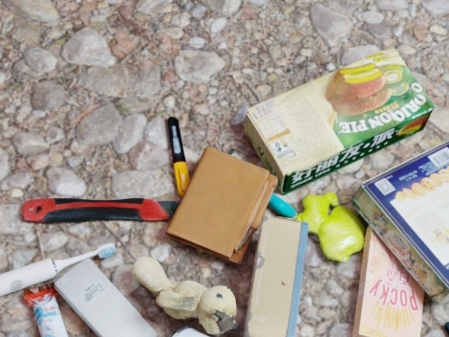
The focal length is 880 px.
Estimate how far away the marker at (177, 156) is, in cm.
118.2
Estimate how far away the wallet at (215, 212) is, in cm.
113.1
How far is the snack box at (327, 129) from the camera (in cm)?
119.7
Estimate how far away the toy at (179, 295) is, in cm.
106.9
